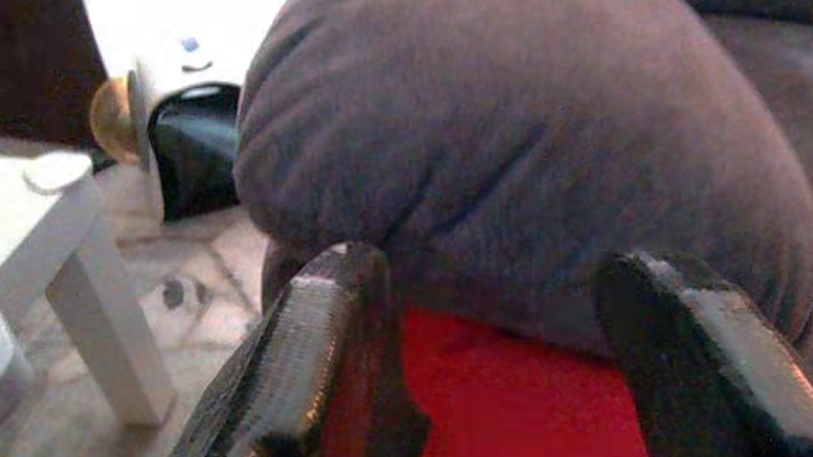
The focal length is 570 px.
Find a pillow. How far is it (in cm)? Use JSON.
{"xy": [484, 97], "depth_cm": 17.3}
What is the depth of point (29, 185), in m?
0.45
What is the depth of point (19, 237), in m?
0.40
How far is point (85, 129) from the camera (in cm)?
99.9
